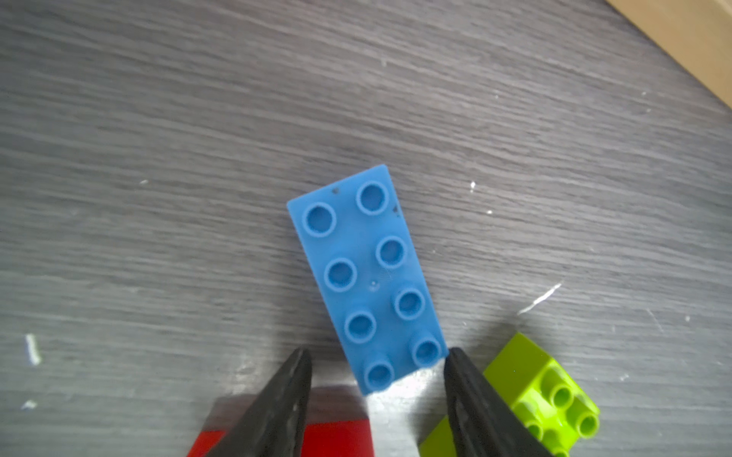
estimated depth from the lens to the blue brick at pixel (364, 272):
72mm
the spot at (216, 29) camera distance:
83mm
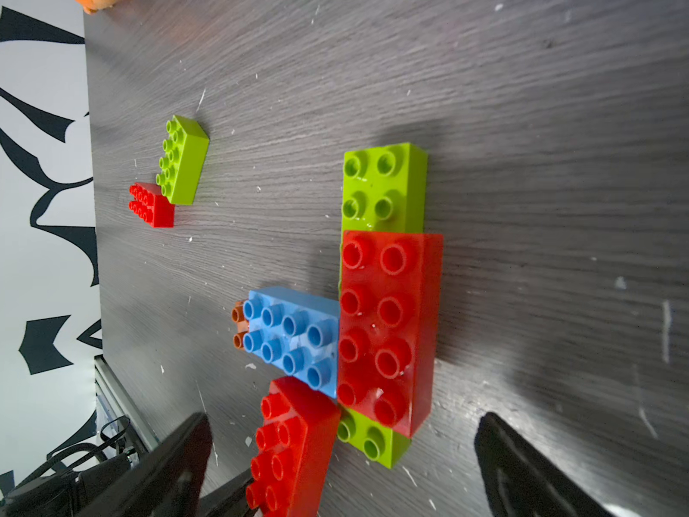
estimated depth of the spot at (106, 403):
600mm
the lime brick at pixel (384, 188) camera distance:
112mm
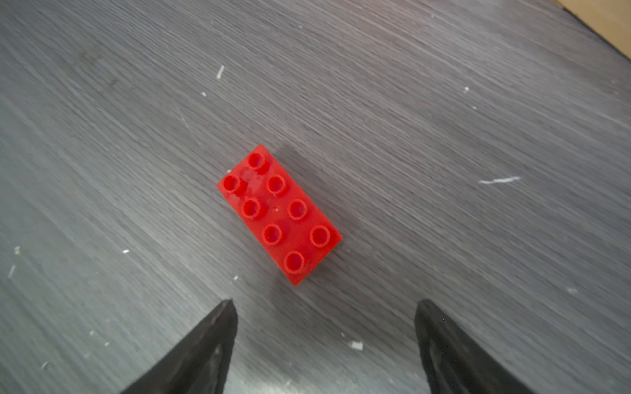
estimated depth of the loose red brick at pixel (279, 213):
103mm
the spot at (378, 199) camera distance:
123mm
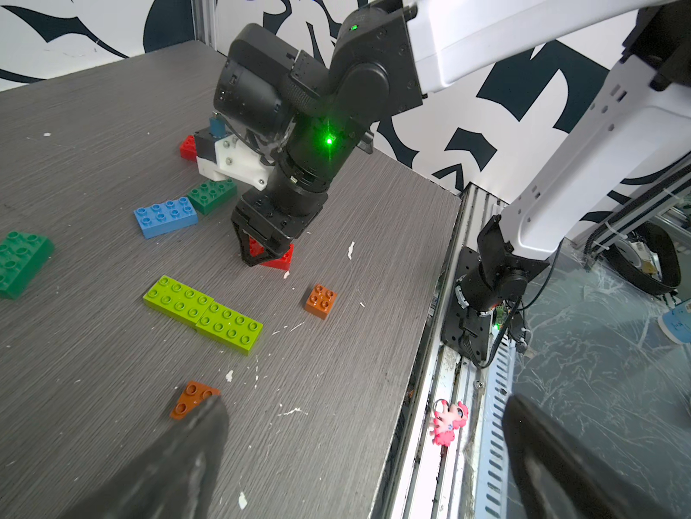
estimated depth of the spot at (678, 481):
402mm
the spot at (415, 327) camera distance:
428mm
